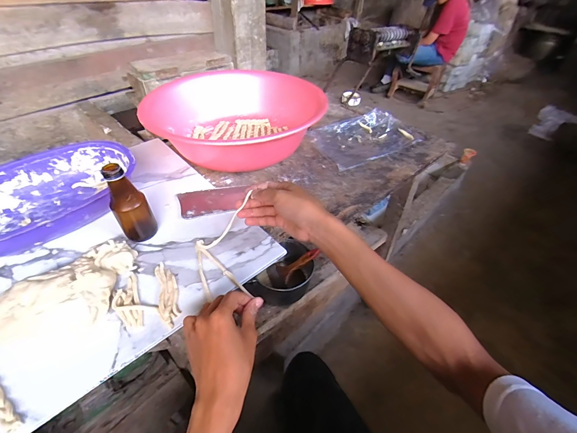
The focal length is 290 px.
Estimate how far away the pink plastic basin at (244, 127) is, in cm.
73.7
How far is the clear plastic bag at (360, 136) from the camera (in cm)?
77.3
